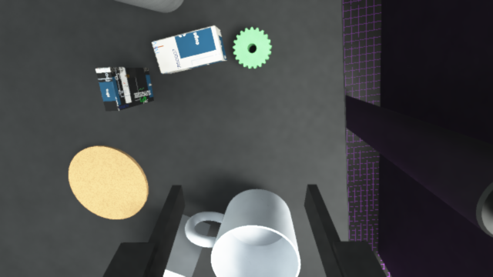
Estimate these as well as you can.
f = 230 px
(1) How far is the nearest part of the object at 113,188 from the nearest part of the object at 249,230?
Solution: 69 millimetres
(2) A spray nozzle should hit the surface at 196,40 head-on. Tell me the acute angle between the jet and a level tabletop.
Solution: 90 degrees
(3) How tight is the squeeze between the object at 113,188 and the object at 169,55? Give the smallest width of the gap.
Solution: 113 millimetres
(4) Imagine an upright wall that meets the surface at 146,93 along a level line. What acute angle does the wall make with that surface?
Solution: 0 degrees
